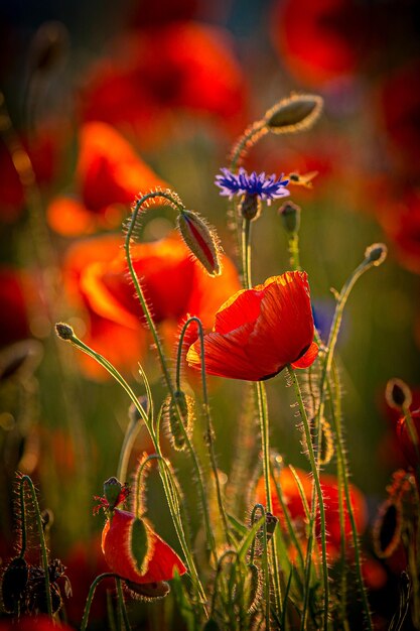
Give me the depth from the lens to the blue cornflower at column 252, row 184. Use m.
It's about 0.379m away.

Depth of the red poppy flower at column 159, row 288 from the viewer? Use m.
It's about 0.487m away.

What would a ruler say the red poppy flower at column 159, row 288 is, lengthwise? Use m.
It's 0.069m long.

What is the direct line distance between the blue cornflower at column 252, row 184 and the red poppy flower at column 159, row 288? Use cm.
Somewhere around 11.7cm.

